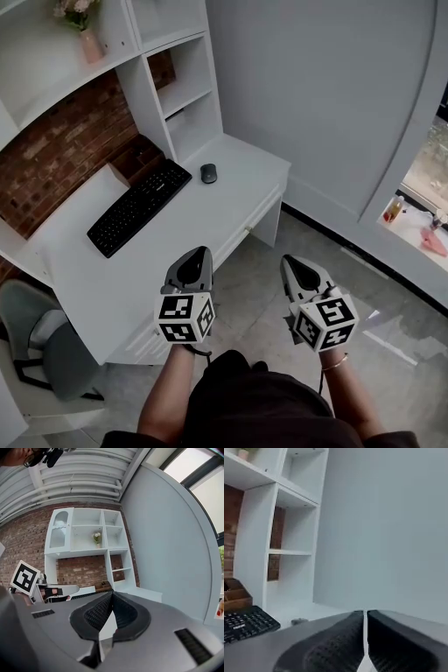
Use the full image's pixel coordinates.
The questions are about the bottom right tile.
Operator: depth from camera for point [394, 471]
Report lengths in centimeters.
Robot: approx. 88.8 centimeters
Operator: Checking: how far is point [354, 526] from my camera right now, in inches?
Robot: approx. 40.8 inches
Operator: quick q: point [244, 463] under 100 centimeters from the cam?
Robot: yes
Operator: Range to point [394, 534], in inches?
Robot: approx. 35.7 inches
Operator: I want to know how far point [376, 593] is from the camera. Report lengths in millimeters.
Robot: approx. 970 millimeters
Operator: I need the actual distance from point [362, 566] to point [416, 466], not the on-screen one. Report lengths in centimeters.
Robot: approx. 76.7 centimeters
